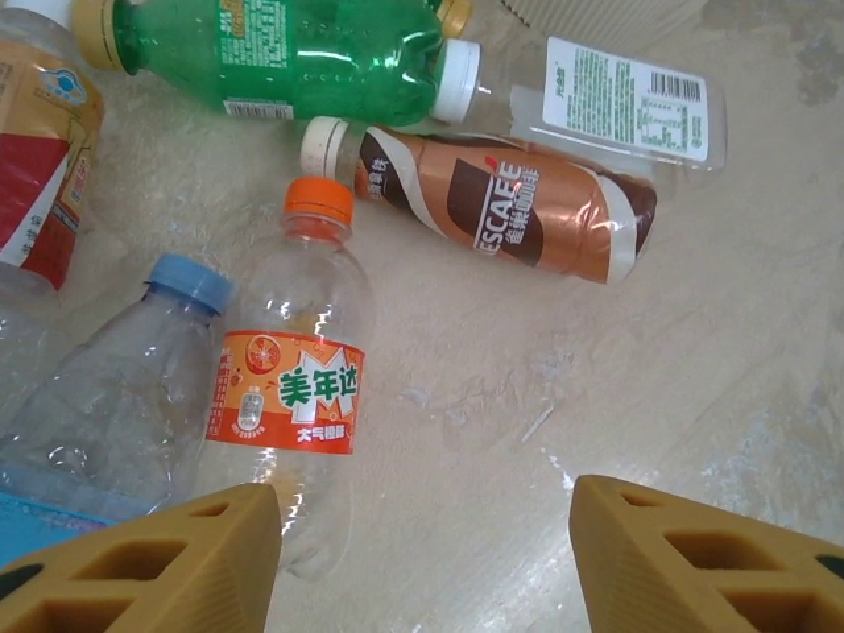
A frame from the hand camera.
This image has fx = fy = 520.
Q1. Which side of the frame, right or left, would you cut away to lose the green bottle near [256, 58] while keeping the blue label near [30, 526]? Format: JSON
A1. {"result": "right"}

Q2. Viewed from the camera, which direction does the blue label near [30, 526] move if it trades places with the white label near [620, 99]: left or right? Format: JSON
A2. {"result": "right"}

Q3. Which way, right or left in the image, would the green bottle near [256, 58] be shoved if the labelled bottle near [100, 447] were pushed straight into it? Format: JSON
A3. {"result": "right"}

Q4. Along the image's horizontal, which way should someone push the labelled bottle near [100, 447] to move it toward the white label near [620, 99], left or right? Format: JSON
A4. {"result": "right"}

Q5. If the gripper ignored the item closer to the image's top edge, which of the green bottle near [256, 58] or the labelled bottle near [100, 447] would it pick? Format: JSON
A5. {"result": "the labelled bottle"}

